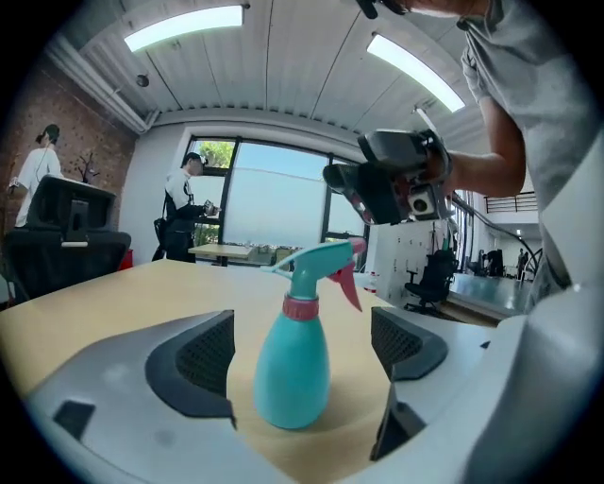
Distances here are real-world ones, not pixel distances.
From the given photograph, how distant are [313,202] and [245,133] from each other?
1.77m

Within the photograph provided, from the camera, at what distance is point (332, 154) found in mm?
2576

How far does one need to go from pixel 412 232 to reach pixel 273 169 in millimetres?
2744

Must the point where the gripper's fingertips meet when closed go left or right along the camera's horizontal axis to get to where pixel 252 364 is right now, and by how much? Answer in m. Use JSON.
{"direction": "left", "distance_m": 0.095}

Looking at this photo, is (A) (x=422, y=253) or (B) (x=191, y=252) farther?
(A) (x=422, y=253)

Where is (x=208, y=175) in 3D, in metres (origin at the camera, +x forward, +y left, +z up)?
(2.090, 1.711, 1.171)

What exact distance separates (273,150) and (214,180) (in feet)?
3.90

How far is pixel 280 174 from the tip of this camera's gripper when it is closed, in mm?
2696

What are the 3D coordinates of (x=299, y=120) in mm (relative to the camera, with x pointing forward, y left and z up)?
(1983, 101, 2052)

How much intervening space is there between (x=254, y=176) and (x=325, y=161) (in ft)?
4.61

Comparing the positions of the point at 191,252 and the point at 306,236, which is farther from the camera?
the point at 306,236

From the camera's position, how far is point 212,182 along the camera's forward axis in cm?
213.9

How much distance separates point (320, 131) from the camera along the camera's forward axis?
6.881 ft

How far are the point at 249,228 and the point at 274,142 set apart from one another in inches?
65.72

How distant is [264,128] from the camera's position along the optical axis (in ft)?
6.42

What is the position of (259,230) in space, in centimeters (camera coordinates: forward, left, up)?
(240.4, 80.7, 20.5)

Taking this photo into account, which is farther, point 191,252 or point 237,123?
point 237,123

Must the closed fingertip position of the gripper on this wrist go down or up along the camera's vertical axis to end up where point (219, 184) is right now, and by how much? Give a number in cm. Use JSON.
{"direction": "up", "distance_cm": 105.0}

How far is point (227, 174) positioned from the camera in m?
2.16

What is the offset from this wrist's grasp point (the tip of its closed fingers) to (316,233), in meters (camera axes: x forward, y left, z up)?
(2.550, -0.199, 0.222)

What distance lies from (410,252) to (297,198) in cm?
222.5

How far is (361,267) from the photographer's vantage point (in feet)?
9.22

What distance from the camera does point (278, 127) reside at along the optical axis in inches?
79.00

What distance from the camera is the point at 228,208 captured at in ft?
7.39

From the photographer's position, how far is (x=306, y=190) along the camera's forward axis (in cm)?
256.6
